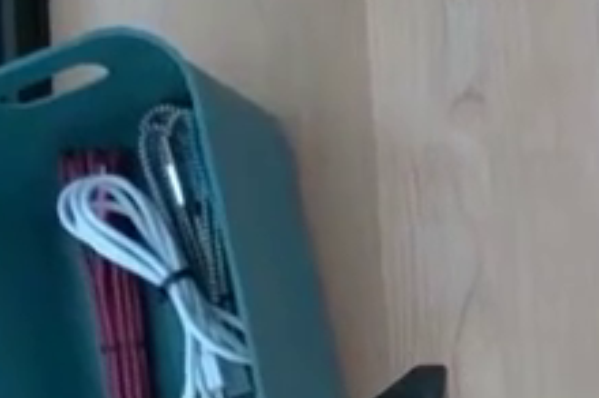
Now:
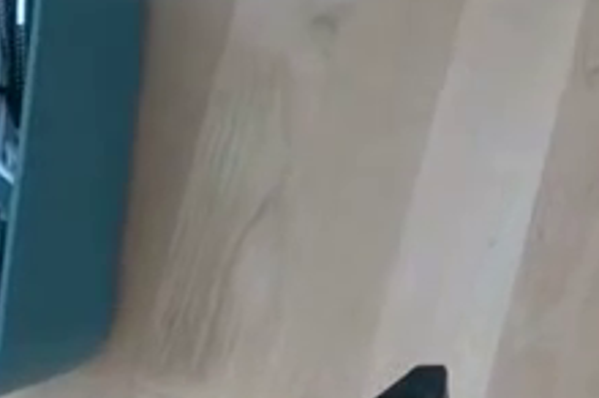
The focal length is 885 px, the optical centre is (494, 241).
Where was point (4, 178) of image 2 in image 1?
[223, 357]
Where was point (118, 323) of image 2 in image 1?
out of view
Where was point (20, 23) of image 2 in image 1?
[180, 202]
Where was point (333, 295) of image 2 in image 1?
[571, 365]
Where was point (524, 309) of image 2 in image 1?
out of view
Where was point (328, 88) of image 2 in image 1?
[493, 163]
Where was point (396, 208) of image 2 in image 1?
out of view
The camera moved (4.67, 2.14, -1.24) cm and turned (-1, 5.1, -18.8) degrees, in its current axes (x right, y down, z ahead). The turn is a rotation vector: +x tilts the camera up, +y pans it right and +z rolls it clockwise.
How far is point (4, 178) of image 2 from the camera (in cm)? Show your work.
In image 1: (223, 357)
Lens distortion: small
With the camera's turn undone = (223, 357) rotated by (1, -5.1, 18.8) degrees = (114, 236)
Parallax in x = 114 - 4 = 110 px
Pixels from centre = 114 - 494 = -380 px
Depth = (focal length · move right - pixels from centre · move ahead) / parallax = (885 · 4.67 - (-380) · (-1.24)) / 110 = (4132.95 - 471.2) / 110 = 3661.75 / 110 = 33.3 cm
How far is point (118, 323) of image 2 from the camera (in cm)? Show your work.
In image 1: out of view, so can't triangulate
Estimated depth ≈ 36.1 cm
